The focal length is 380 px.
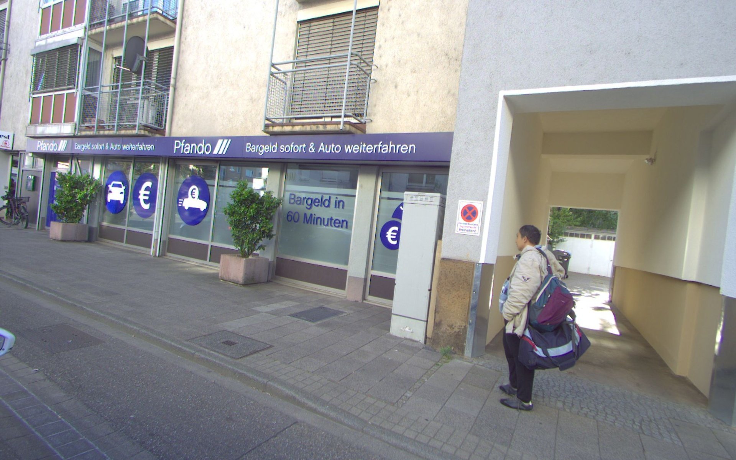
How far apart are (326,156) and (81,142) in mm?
8495

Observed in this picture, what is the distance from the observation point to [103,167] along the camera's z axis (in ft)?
36.8

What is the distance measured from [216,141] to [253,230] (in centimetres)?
221

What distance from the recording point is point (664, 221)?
639cm

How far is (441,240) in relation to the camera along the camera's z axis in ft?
16.4

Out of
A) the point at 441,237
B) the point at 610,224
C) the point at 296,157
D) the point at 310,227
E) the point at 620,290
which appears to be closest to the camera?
the point at 441,237

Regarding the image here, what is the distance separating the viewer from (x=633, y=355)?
572 centimetres

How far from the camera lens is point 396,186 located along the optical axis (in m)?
9.95

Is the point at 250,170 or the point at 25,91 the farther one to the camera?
the point at 25,91

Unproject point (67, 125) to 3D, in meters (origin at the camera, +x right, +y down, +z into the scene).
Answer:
(-8.65, -3.16, 10.84)

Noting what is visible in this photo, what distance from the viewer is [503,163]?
4629 mm

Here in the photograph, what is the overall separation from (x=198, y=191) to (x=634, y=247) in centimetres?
1067

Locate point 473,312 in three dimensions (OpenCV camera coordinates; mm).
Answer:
(1239, 837, 4535)

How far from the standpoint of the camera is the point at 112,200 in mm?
11005

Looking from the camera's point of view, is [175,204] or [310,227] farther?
[175,204]

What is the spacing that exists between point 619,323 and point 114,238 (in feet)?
43.5

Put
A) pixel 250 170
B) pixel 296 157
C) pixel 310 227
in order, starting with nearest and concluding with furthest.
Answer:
pixel 296 157, pixel 310 227, pixel 250 170

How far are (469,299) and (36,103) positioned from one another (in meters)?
14.7

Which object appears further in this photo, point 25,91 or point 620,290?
point 25,91

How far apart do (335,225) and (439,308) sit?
317cm

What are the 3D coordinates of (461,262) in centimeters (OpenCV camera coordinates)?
(112, 26, 463)

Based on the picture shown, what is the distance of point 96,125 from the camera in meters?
10.1

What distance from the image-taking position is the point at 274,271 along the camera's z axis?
315 inches
